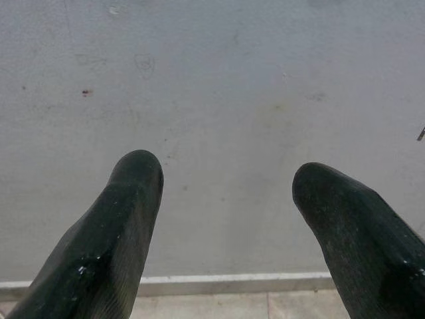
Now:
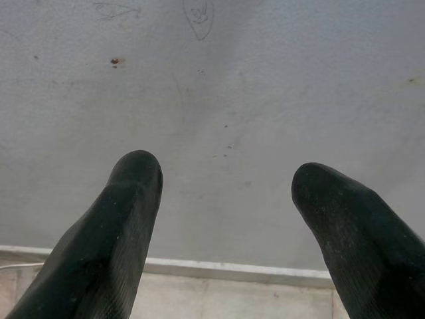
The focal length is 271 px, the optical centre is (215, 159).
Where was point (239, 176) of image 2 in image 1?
[177, 178]
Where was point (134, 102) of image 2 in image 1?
[100, 119]
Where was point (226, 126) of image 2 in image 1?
[165, 137]
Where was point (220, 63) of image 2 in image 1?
[160, 92]
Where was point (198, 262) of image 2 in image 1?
[148, 278]
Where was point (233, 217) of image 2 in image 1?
[175, 219]
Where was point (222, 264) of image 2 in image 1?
[169, 277]
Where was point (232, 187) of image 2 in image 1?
[173, 188]
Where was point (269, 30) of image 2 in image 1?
[188, 73]
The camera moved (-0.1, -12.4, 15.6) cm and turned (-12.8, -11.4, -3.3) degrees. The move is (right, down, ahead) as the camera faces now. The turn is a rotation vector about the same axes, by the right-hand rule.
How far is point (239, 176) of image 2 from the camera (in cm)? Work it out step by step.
Same point in image 1: (177, 178)
Lens distortion: small
With the camera's turn undone = (177, 178) rotated by (12.8, 11.4, 3.3) degrees = (232, 116)
Shift in y = 116 - 176 = -60 px
Pixels from centre = 116 - 159 = -43 px
Depth = (focal length × move down - pixels from centre × move ahead) / shift = (271 × (-12.4) - (-43) × 15.6) / (-60) = (-3360.4 - (-670.8)) / (-60) = -2689.6 / (-60) = 44.8 cm
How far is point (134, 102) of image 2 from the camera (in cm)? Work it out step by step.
Same point in image 1: (100, 119)
Lens distortion: small
With the camera's turn undone = (100, 119) rotated by (12.8, 11.4, 3.3) degrees = (159, 53)
Shift in y = 53 - 102 = -49 px
Pixels from centre = 53 - 159 = -106 px
Depth = (focal length × move down - pixels from centre × move ahead) / shift = (271 × (-12.4) - (-106) × 15.6) / (-49) = (-3360.4 - (-1653.6)) / (-49) = -1706.8 / (-49) = 34.8 cm
